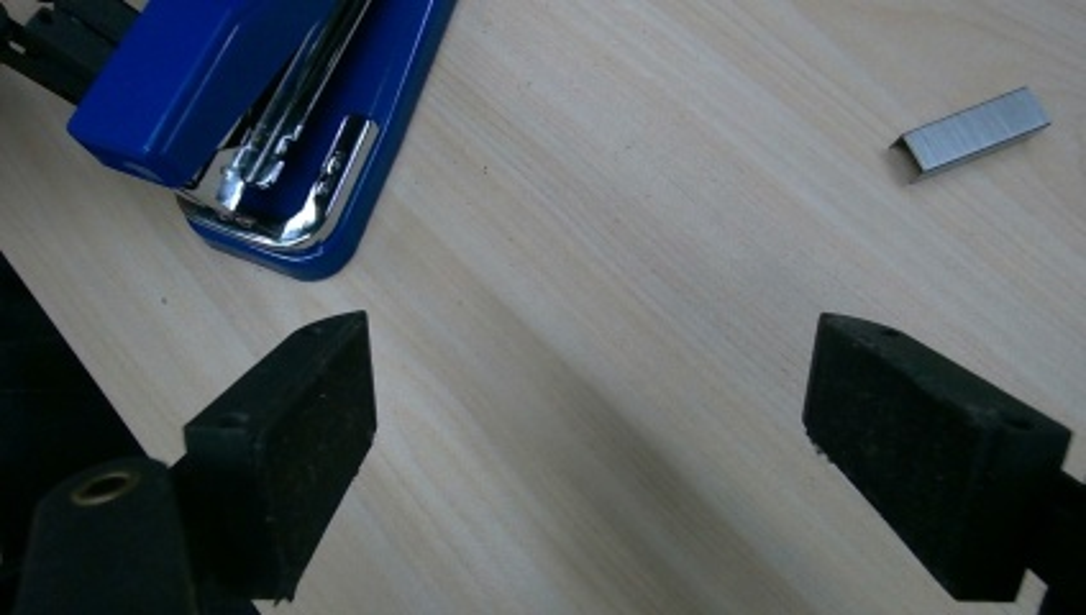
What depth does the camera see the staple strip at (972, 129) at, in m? Around 0.151 m
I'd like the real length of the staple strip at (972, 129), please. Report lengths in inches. Around 1.4 in
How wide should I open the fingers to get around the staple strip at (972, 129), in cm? Around 1.2 cm
